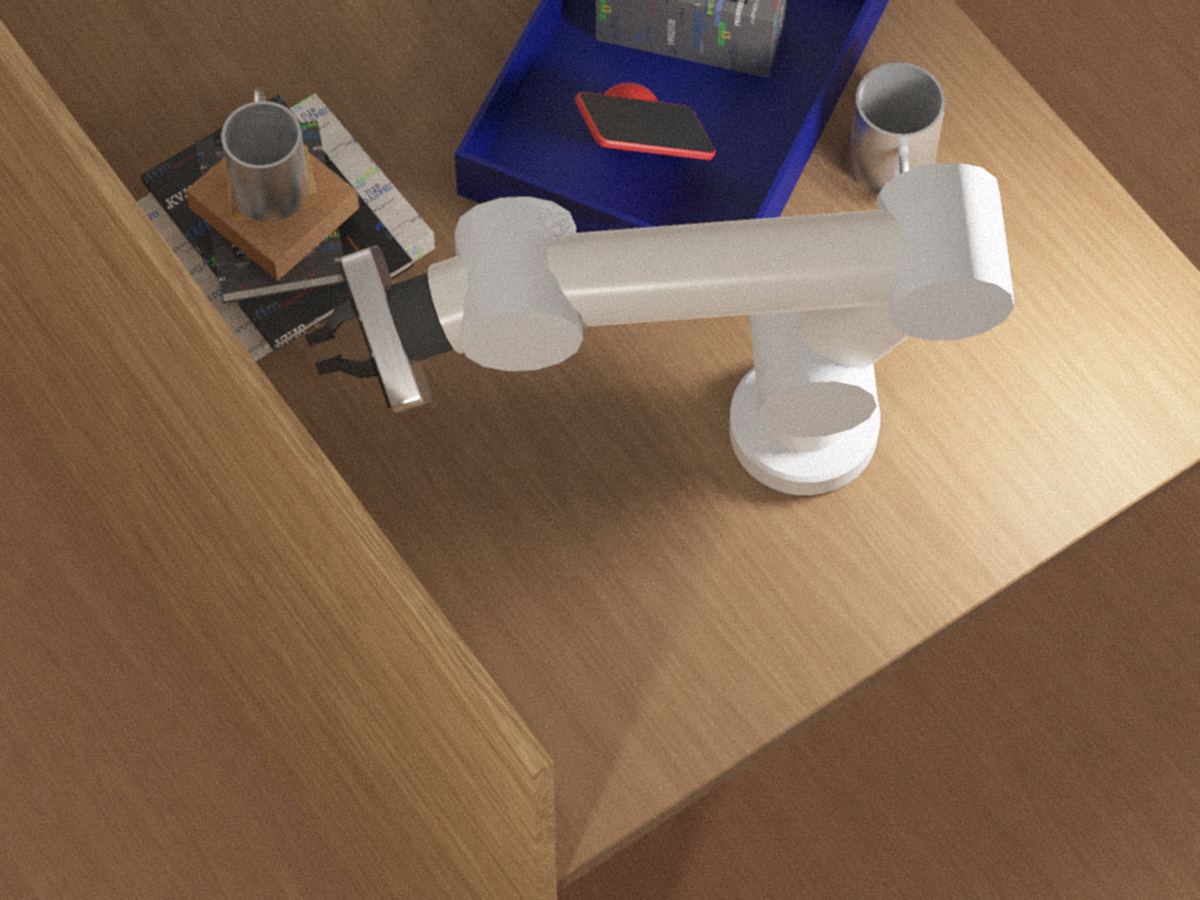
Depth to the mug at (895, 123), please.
Approximately 3.40 meters

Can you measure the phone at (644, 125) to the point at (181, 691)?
Approximately 1.07 meters

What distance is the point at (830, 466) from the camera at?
Approximately 3.19 meters

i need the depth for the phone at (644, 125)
Approximately 3.29 meters

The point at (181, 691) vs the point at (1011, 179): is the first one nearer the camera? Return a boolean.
False

